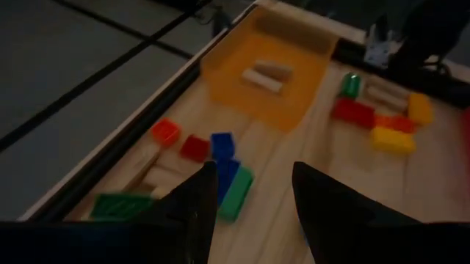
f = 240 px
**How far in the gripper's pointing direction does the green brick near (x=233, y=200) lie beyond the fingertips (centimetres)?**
Counting only the direction the gripper points, the green brick near (x=233, y=200) is ahead of the jaw tips by 14.3 centimetres.

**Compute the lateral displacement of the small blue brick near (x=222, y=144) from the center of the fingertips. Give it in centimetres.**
Relative to the jaws, the side-to-side position of the small blue brick near (x=222, y=144) is 3.1 centimetres to the left.

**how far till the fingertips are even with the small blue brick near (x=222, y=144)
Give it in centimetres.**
The axial distance from the jaws to the small blue brick near (x=222, y=144) is 21.9 centimetres.

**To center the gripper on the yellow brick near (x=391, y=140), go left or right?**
Measured against the claw, the yellow brick near (x=391, y=140) lies right.

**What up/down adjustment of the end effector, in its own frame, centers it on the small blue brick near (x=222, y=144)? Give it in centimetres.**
The up/down offset of the small blue brick near (x=222, y=144) from the tool axis, in the gripper's own frame, is 7.4 centimetres down.

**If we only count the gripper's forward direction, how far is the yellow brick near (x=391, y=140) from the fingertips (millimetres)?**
Looking down the gripper's axis, the fingertips are behind the yellow brick near (x=391, y=140) by 269 millimetres.

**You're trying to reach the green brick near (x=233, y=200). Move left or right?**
Relative to the end effector, the green brick near (x=233, y=200) falls on the left.

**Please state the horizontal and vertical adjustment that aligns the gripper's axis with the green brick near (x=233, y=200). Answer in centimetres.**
To center the green brick near (x=233, y=200) on the tool axis, the gripper moves 1.4 centimetres to the left and 11.6 centimetres down.

